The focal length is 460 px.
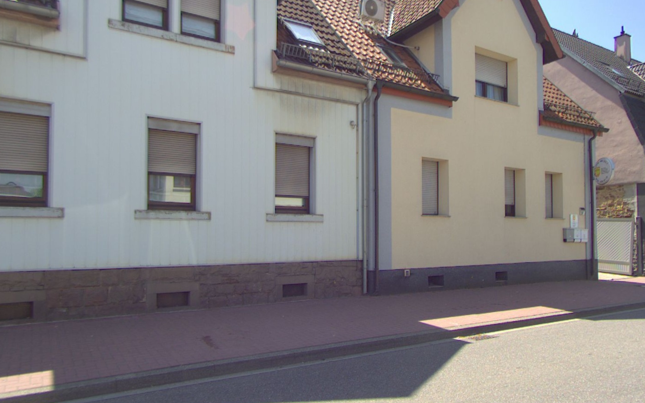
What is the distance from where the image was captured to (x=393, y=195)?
34.4ft

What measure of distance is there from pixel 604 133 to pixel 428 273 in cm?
1168

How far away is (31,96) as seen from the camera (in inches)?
265

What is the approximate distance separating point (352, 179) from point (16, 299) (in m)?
6.50

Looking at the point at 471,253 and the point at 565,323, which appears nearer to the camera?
the point at 565,323

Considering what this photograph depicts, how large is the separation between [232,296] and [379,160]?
4.36 meters

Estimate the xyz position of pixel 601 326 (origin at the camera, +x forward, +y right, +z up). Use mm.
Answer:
(7422, 4447, -1923)

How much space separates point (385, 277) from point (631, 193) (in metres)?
12.7

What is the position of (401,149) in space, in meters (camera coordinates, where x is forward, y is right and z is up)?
(10.66, 1.81, 1.15)

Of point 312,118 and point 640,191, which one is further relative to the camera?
point 640,191

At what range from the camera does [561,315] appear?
831 cm

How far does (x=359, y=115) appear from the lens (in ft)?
33.3

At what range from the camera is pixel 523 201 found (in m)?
13.1

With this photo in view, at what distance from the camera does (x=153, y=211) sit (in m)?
7.64

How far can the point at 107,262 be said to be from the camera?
722 centimetres

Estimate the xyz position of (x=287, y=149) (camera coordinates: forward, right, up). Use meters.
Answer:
(9.41, -0.72, 1.02)

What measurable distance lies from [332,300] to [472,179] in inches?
211

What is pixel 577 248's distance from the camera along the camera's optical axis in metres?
14.6

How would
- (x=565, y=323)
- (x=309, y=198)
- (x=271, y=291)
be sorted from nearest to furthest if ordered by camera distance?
(x=565, y=323) < (x=271, y=291) < (x=309, y=198)

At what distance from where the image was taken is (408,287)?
10620 mm

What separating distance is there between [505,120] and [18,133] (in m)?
11.4

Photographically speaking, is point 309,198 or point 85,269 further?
point 309,198

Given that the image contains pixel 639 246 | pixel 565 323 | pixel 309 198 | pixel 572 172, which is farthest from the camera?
pixel 639 246
